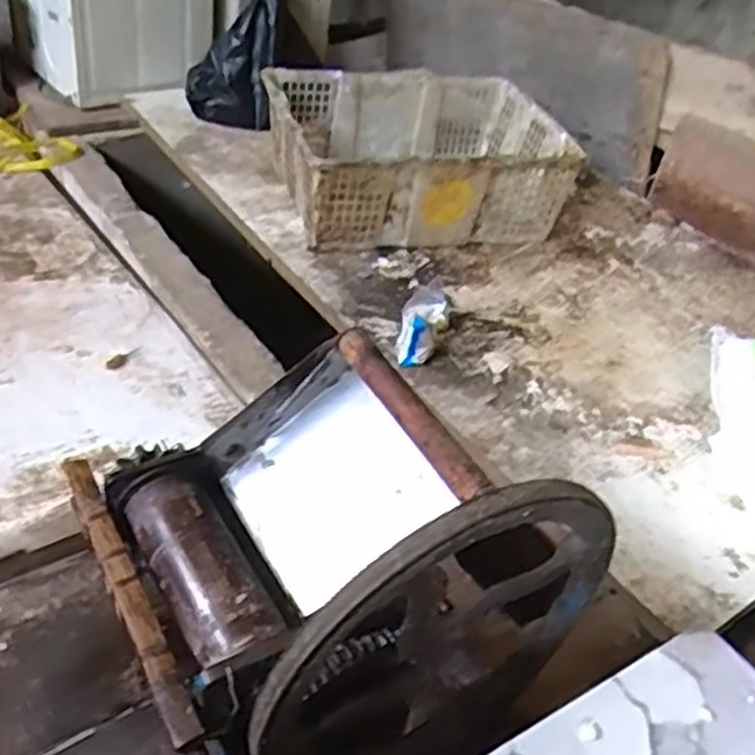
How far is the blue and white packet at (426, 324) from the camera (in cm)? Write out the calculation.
Endpoints: (432, 281), (415, 366)
Actual span ≈ 11.7 cm
Apparent span = √((432 − 415)² + (366 − 281)²) = 87 px
Focal length ≈ 810 px
Depth = focal length × actual span ÷ apparent span = 810 × 11.7 ÷ 87 = 108.9 cm
